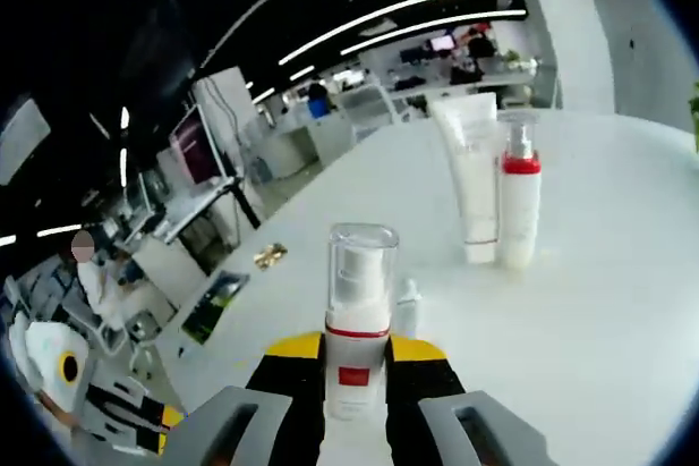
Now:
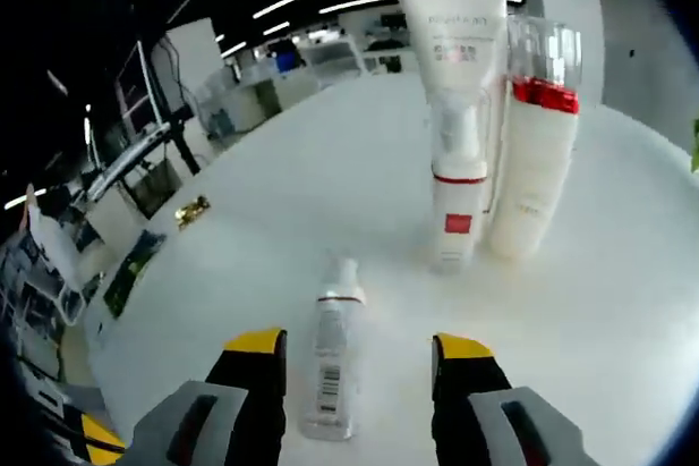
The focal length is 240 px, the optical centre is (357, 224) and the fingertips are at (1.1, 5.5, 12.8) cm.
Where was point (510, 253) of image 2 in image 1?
[511, 266]
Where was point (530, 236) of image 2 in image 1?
[523, 253]
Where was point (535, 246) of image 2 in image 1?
[528, 260]
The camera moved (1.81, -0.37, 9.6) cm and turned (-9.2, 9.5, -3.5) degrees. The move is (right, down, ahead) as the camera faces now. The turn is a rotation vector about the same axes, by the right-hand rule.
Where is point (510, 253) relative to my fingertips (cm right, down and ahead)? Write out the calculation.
In image 1: (511, 266)
Lens distortion: too large to triangulate
Depth ≈ 15.0 cm
Right of the camera ≈ 11.3 cm
Down from the camera ≈ 2.1 cm
Offset = (right, down, depth) − fingertips = (11.3, 2.1, 15.0) − (1.1, 5.5, 12.8) = (10.2, -3.4, 2.2) cm
Between the fingers? no
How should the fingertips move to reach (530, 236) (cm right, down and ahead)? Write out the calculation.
In image 1: (523, 253)
Lens distortion: too large to triangulate
Depth ≈ 13.4 cm
Right of the camera ≈ 12.0 cm
Down from the camera ≈ 0.8 cm
Offset = (right, down, depth) − fingertips = (12.0, 0.8, 13.4) − (1.1, 5.5, 12.8) = (10.9, -4.7, 0.6) cm
Between the fingers? no
